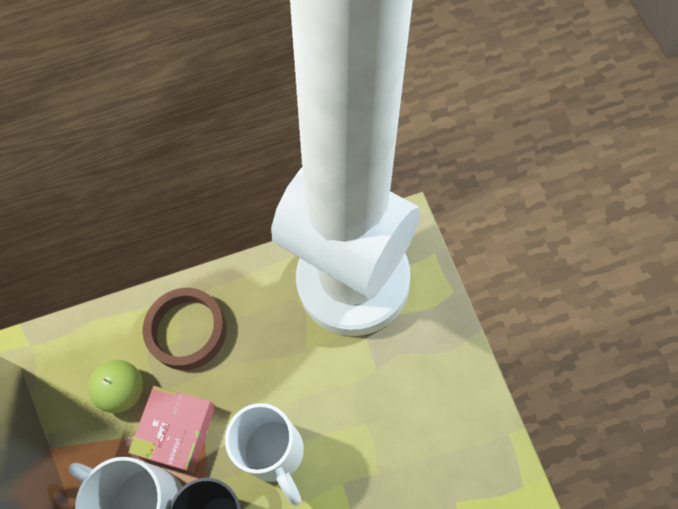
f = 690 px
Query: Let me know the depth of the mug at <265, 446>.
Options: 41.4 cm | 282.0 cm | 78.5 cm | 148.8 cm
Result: 78.5 cm
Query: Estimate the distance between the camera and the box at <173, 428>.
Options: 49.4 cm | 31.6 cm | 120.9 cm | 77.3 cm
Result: 77.3 cm
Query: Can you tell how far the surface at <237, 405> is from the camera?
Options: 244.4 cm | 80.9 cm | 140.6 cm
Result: 80.9 cm
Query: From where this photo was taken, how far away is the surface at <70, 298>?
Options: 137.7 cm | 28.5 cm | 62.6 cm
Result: 137.7 cm
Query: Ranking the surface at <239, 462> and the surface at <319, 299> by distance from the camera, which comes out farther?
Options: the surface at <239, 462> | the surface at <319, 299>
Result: the surface at <319, 299>
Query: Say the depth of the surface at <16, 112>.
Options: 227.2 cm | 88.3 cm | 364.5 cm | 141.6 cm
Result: 88.3 cm
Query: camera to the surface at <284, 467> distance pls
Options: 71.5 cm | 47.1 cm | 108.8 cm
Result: 71.5 cm
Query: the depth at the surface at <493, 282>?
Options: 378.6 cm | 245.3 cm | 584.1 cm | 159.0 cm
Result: 159.0 cm
